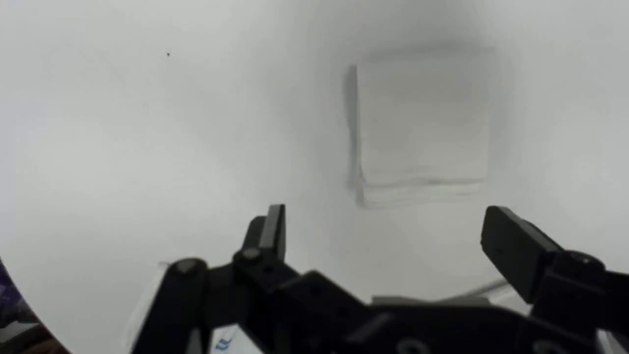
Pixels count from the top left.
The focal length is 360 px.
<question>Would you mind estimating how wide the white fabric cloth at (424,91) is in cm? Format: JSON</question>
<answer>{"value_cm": 15.2}</answer>
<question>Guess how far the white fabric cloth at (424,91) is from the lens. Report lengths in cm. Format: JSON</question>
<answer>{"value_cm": 41.1}</answer>
